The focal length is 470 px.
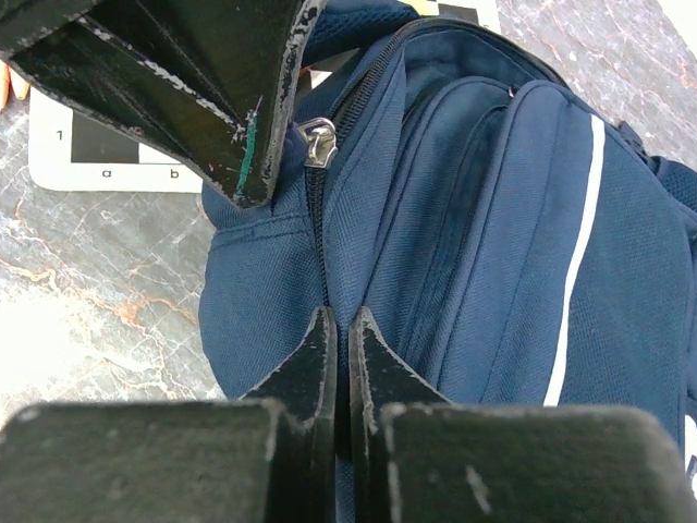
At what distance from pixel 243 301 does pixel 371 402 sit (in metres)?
0.102

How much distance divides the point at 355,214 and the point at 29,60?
0.296 ft

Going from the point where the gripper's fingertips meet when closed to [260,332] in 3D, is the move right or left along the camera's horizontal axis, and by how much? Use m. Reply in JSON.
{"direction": "left", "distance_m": 0.030}

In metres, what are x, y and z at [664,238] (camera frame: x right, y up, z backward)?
(0.172, 0.013, -0.254)

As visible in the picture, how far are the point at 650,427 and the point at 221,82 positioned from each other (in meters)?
0.112

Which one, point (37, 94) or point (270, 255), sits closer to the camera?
point (270, 255)

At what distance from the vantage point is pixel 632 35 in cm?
44.6

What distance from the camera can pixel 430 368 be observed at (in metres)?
0.152

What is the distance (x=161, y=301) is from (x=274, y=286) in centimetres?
13.7

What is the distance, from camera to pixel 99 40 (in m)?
0.100

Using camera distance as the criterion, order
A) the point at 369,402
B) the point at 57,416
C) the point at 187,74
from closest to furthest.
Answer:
the point at 57,416 < the point at 369,402 < the point at 187,74

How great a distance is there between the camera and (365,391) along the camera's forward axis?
81mm

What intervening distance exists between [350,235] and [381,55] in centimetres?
7.9

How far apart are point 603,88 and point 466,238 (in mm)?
337

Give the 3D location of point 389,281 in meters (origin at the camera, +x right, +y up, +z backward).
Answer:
(0.014, -0.007, -0.167)

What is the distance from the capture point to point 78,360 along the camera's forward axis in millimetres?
250

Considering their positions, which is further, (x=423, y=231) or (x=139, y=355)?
(x=139, y=355)

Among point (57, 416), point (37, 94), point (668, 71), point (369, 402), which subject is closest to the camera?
point (57, 416)

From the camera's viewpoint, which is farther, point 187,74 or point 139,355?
point 139,355

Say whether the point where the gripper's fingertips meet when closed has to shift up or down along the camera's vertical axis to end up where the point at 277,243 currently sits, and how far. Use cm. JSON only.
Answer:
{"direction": "up", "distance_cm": 2.3}

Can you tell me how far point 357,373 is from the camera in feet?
0.300

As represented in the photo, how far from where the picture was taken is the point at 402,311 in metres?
0.167

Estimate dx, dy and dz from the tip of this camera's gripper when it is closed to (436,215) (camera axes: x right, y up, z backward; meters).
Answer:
(0.036, 0.035, -0.036)

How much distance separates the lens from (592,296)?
0.702 ft

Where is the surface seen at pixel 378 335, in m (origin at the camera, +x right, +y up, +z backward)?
(0.007, -0.018, -0.114)

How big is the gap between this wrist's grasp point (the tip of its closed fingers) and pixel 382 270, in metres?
0.025

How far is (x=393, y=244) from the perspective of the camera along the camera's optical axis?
172 mm
